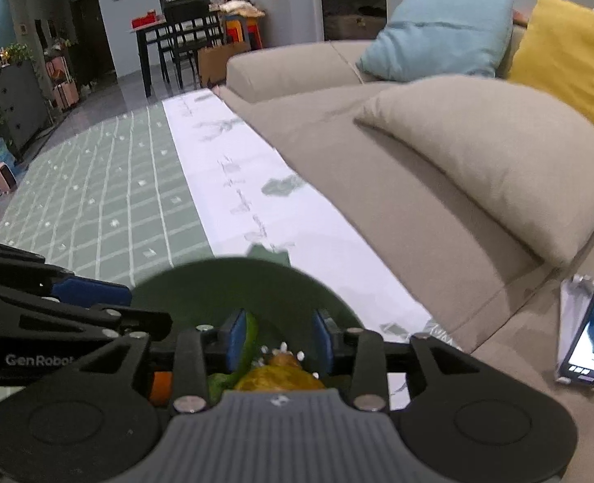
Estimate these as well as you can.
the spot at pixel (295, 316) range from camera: 21.0 centimeters.
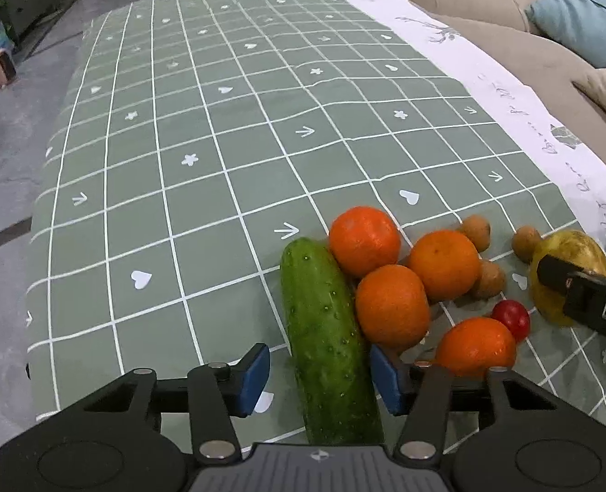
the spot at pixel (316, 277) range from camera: 16.4 centimeters.
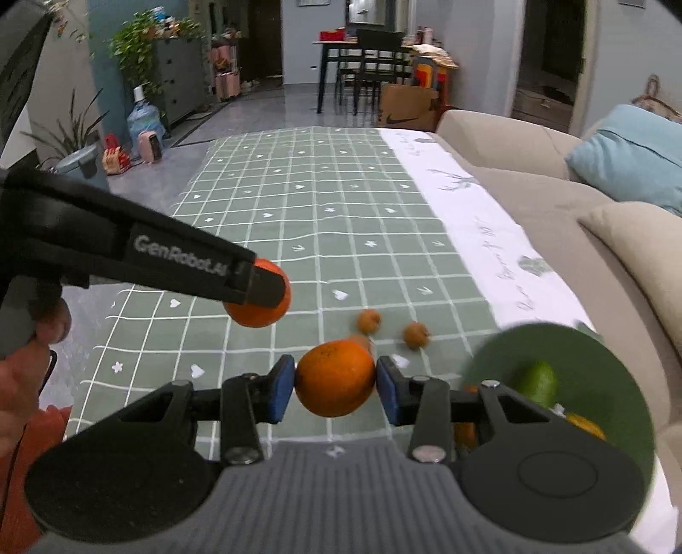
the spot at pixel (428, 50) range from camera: 203.8 centimeters.
